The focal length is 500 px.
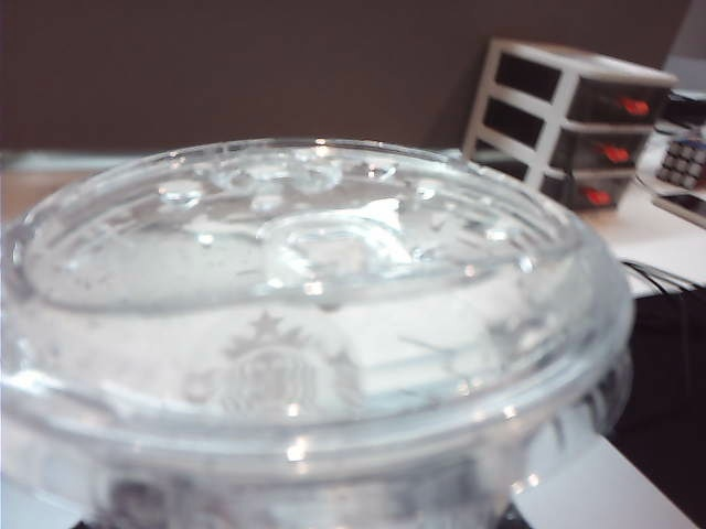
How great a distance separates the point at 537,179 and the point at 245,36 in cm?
32.6

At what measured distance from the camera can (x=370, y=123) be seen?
0.582 m

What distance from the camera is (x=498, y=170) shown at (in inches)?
23.06

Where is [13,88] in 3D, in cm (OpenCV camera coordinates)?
(-29.7, -15.1, 42.6)

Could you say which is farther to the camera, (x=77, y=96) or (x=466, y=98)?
(x=466, y=98)

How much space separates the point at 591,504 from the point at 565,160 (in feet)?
1.251

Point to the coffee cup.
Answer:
(319,298)

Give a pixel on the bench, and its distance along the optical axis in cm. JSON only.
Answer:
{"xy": [662, 236], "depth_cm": 55.4}

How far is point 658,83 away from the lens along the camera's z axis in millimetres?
502

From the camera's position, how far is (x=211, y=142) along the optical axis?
52.2cm

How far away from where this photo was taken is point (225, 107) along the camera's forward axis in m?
0.508

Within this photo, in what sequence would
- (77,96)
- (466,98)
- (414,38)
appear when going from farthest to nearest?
(466,98) → (414,38) → (77,96)

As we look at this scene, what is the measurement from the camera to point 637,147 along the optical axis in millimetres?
538

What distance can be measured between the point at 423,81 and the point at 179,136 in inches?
10.89

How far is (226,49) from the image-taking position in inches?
18.80

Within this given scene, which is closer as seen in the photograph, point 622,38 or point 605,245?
point 605,245

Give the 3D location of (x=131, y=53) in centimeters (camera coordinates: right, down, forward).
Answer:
(-20.5, -18.9, 44.7)

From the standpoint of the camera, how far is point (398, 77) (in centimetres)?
56.5

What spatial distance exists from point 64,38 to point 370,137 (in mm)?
313
